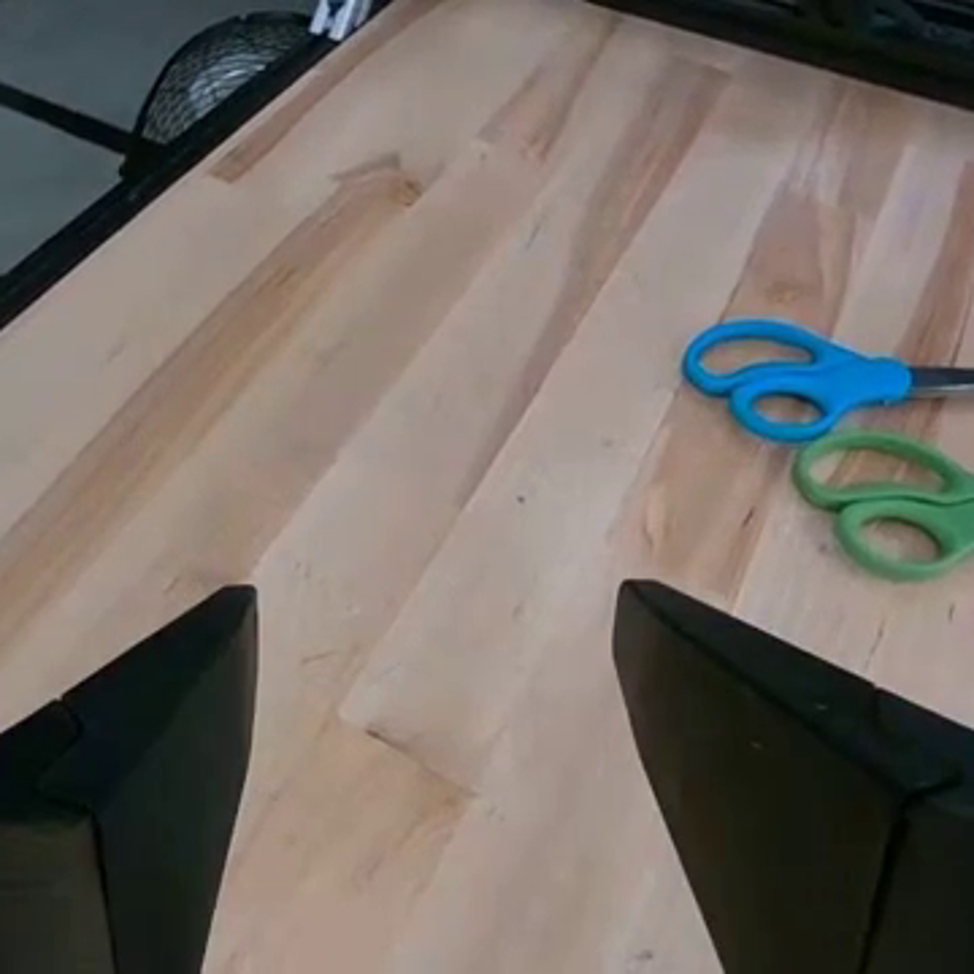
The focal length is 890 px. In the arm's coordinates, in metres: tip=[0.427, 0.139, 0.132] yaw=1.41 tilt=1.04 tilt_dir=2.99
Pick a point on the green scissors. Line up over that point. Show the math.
Green scissors: pixel (964, 512)
Spot straight below the gripper: (433, 907)
Offset right in the image ≈ 0.173 m
Offset up in the image ≈ 0.113 m
Image right, in the arm's axes = (cos(yaw), sin(yaw)) = (cos(1.41), sin(1.41)) = (0.160, 0.987)
Image up, in the arm's axes = (-sin(yaw), cos(yaw)) = (-0.987, 0.160)
Move = offset right * image right + offset up * image up = 0.173 * (0.160, 0.987) + 0.113 * (-0.987, 0.160) = (-0.084, 0.189) m
Target = tip + move = (0.427, 0.139) + (-0.084, 0.189) = (0.343, 0.328) m
Length of the move = sqrt((-0.084)^2 + 0.189^2) = 0.207 m
Already lined up (within 0.02 m)? 0.207 >= 0.02, so no
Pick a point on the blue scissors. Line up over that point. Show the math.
Blue scissors: pixel (845, 380)
Spot straight below the gripper: (433, 907)
Offset right in the image ≈ 0.152 m
Offset up in the image ≈ 0.169 m
Image right, in the arm's axes = (cos(yaw), sin(yaw)) = (cos(1.41), sin(1.41)) = (0.160, 0.987)
Image up, in the arm's axes = (-sin(yaw), cos(yaw)) = (-0.987, 0.160)
Move = offset right * image right + offset up * image up = 0.152 * (0.160, 0.987) + 0.169 * (-0.987, 0.160) = (-0.142, 0.177) m
Target = tip + move = (0.427, 0.139) + (-0.142, 0.177) = (0.285, 0.316) m
Length of the move = sqrt((-0.142)^2 + 0.177^2) = 0.227 m
Already lined up (within 0.02 m)? 0.227 >= 0.02, so no
